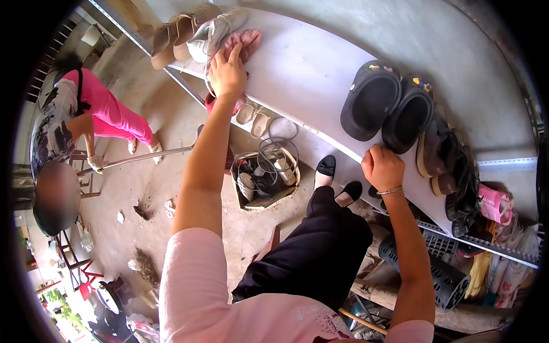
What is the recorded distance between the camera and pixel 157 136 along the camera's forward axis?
3.493ft

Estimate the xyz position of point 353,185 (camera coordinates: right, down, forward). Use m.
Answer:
(0.352, 0.016, 0.824)

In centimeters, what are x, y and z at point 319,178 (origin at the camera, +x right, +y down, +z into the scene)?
(17.9, -2.0, 83.3)

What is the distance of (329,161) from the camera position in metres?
0.814

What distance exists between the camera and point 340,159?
32.91 inches

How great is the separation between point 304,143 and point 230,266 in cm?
92.9

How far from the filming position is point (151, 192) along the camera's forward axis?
108.0cm

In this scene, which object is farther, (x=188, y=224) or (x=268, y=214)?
(x=268, y=214)

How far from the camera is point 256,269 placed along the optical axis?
0.470 meters

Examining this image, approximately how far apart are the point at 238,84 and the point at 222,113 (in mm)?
84

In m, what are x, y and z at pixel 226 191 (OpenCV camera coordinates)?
(-0.335, 0.053, 1.034)

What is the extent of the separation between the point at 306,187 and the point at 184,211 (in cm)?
90.4

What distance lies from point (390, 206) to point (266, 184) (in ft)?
1.886

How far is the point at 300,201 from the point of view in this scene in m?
1.050

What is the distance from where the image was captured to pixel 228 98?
1.004 feet

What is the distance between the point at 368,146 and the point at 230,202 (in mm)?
881

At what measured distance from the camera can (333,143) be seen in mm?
366

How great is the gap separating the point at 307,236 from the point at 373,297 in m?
0.720

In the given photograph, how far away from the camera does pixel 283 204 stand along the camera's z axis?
3.472 ft
